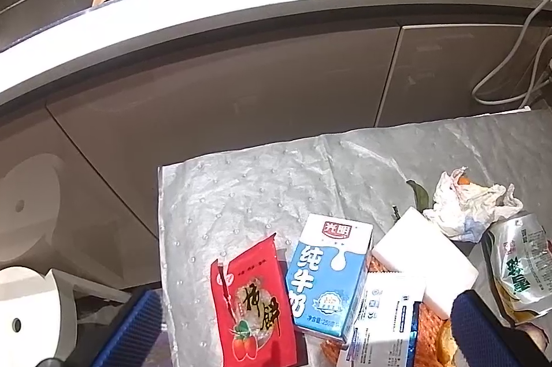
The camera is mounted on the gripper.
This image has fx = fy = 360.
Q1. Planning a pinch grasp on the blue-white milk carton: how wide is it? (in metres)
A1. Approx. 0.067 m.

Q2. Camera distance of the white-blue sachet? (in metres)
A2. Approx. 0.283 m.

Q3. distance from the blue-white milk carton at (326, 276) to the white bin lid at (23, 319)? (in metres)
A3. Approx. 0.707 m.

